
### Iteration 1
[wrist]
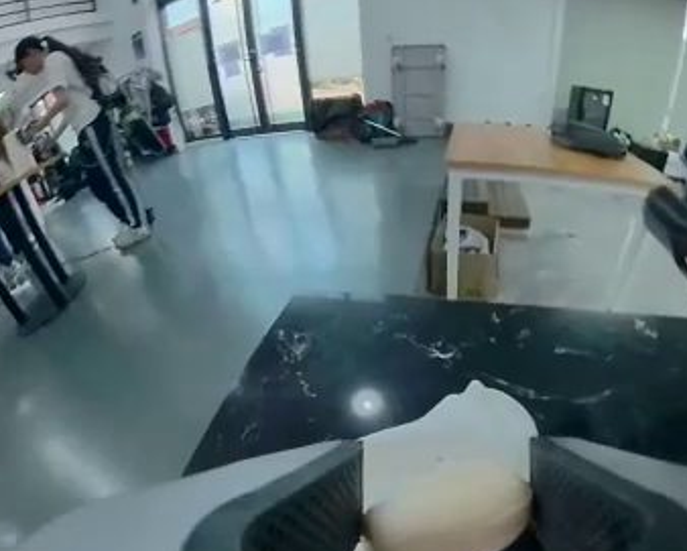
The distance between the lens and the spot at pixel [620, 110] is 2.33 m.
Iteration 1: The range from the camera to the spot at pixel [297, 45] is 3.71 m.

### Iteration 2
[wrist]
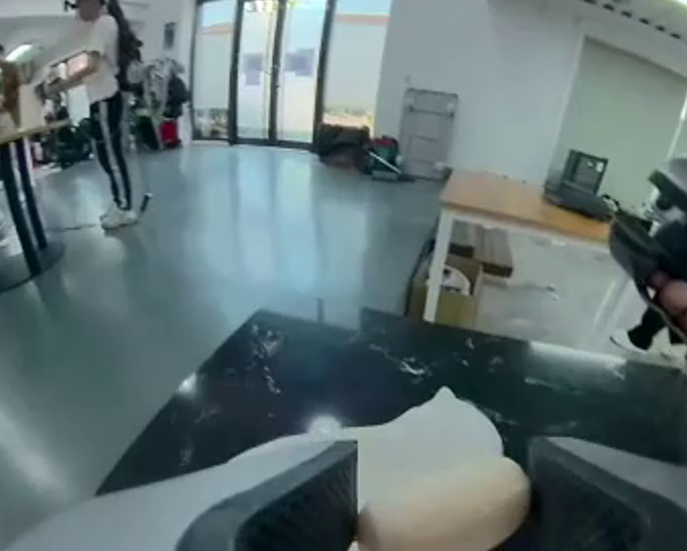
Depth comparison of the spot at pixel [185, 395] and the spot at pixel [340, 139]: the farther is the spot at pixel [340, 139].
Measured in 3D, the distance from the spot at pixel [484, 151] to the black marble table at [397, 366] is 3.75 m.
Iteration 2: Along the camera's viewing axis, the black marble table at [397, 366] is 0.27 m out.
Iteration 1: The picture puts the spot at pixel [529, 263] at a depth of 1.57 m.
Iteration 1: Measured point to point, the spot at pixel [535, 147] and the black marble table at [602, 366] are 1.34 m apart.
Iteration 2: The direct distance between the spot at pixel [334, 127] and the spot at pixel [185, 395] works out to 4.33 m.
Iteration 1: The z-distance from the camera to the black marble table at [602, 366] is 0.20 m.
